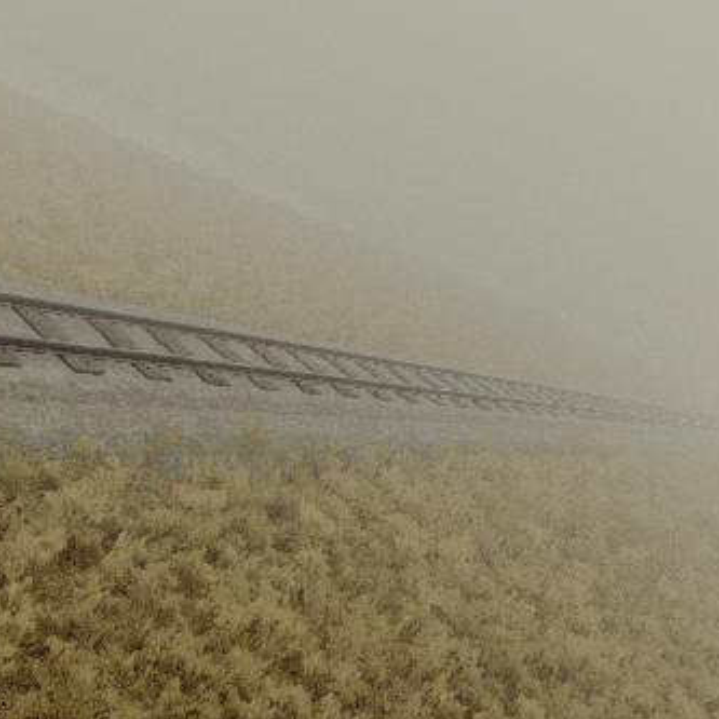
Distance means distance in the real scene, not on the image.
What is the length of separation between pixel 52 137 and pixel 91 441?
2596cm

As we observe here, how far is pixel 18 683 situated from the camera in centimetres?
573

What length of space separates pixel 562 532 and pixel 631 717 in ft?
19.1

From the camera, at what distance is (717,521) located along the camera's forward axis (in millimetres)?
19195

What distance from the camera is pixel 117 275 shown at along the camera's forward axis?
655 inches

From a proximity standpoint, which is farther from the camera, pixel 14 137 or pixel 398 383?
pixel 14 137

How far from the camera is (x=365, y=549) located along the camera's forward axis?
9.92 meters

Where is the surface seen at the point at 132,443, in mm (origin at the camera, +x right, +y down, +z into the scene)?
(-2850, 1146, 9362)

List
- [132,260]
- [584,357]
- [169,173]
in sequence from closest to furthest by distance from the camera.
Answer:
[132,260] < [169,173] < [584,357]

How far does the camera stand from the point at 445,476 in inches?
524

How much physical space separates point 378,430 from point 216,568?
6233 mm

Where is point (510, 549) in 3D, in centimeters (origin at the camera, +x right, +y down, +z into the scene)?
(270, 339, 1170)

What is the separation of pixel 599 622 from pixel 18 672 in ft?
25.5

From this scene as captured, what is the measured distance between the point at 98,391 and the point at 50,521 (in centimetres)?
288

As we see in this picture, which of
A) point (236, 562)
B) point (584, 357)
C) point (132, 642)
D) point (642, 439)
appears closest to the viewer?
point (132, 642)

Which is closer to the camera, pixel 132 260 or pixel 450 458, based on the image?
pixel 450 458

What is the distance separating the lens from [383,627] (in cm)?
783

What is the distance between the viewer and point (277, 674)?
6.99 metres

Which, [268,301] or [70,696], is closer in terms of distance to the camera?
[70,696]

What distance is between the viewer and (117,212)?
72.6 ft

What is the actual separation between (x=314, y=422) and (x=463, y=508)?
309cm

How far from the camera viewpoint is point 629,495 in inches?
683

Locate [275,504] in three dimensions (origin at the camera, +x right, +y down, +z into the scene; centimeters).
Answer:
(-115, 211, 999)
